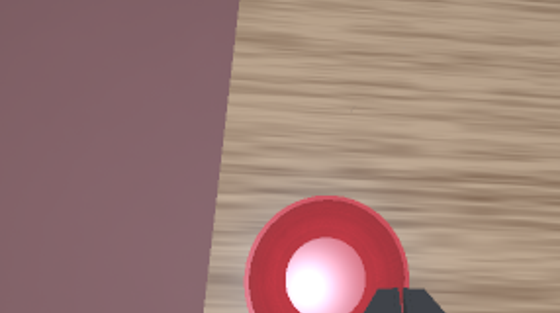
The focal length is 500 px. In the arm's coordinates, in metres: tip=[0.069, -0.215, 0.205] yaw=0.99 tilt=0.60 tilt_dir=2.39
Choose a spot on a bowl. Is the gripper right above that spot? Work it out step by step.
Bowl: at (320, 274)
Going straight down, the gripper lands at: (337, 298)
Offset right in the image ~ -0.013 m
Offset up in the image ~ 0.016 m
Image right, in the arm's axes = (cos(yaw), sin(yaw)) = (cos(0.99), sin(0.99)) = (0.549, 0.836)
Image up, in the arm's axes = (-sin(yaw), cos(yaw)) = (-0.836, 0.549)
Move = offset right * image right + offset up * image up = -0.013 * (0.549, 0.836) + 0.016 * (-0.836, 0.549) = (-0.021, -0.002) m
Goal = tip + move = (0.069, -0.215) + (-0.021, -0.002) = (0.048, -0.217) m
Length of the move = sqrt((-0.021)**2 + (-0.002)**2) = 0.021 m
Lined up (within 0.02 m)? 0.021 >= 0.02, so no
